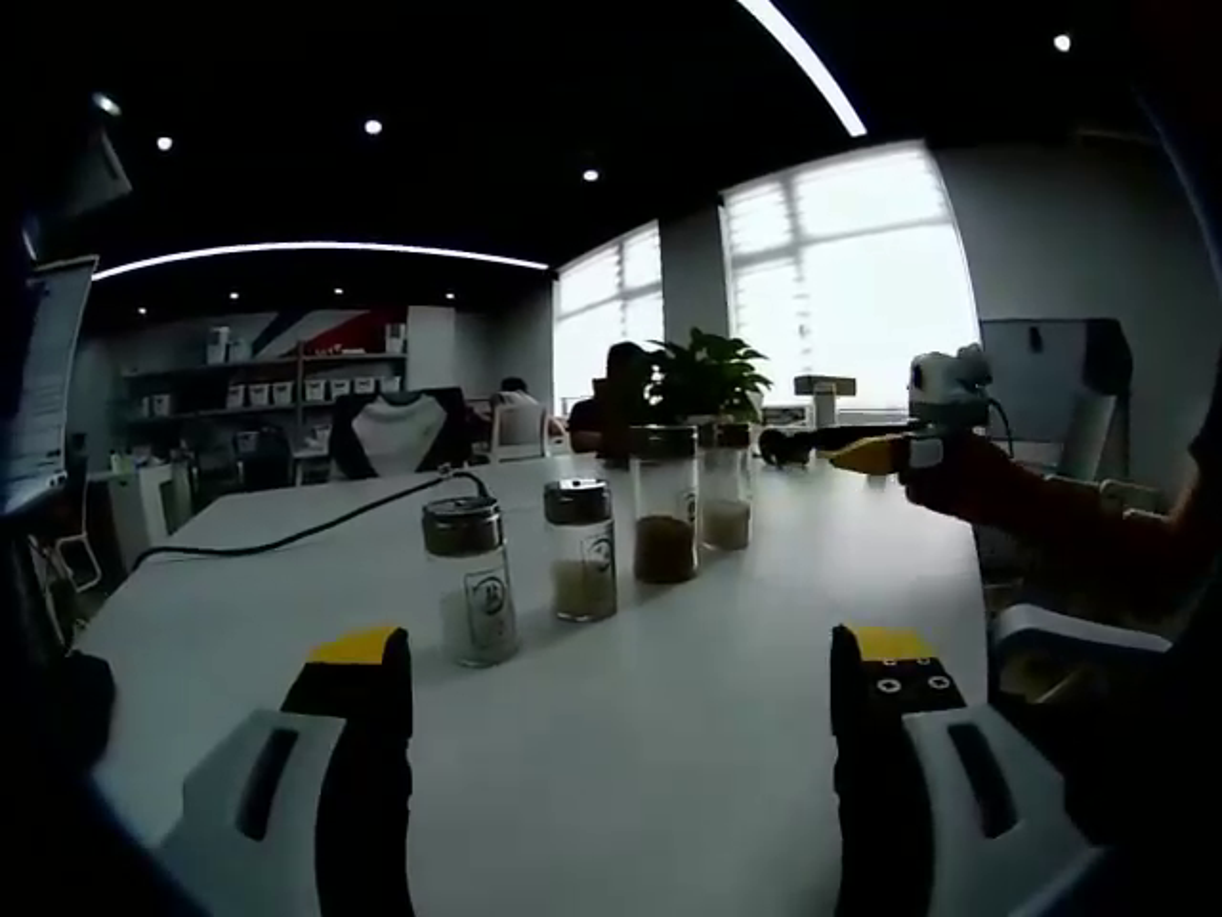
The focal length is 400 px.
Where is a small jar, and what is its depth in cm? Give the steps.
Position in the image: (575, 505)
Edge pixels: (553, 552), (614, 548)
Size in pixels = sqrt((614 - 553)^2 + (552 - 548)^2) = 61 px
Physical size: about 3.8 cm
Depth = focal length * physical size / size in pixels = 400 * 3.8 / 61 = 24.9 cm
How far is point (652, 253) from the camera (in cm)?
322.7
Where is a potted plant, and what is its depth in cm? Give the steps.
Position in the image: (707, 381)
Edge pixels: (653, 376), (760, 376)
Size in pixels = 760 - 653 = 107 px
Physical size: about 28.9 cm
Depth = focal length * physical size / size in pixels = 400 * 28.9 / 107 = 108.0 cm
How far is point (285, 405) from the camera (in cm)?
337.1
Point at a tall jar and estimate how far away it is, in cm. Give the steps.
Position in the image: (663, 449)
Edge pixels: (634, 505), (695, 503)
Size in pixels = sqrt((695 - 634)^2 + (505 - 503)^2) = 61 px
Physical size: about 4.6 cm
Depth = focal length * physical size / size in pixels = 400 * 4.6 / 61 = 30.2 cm
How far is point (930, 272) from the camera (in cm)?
163.3
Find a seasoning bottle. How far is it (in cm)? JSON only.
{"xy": [728, 449], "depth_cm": 36.3}
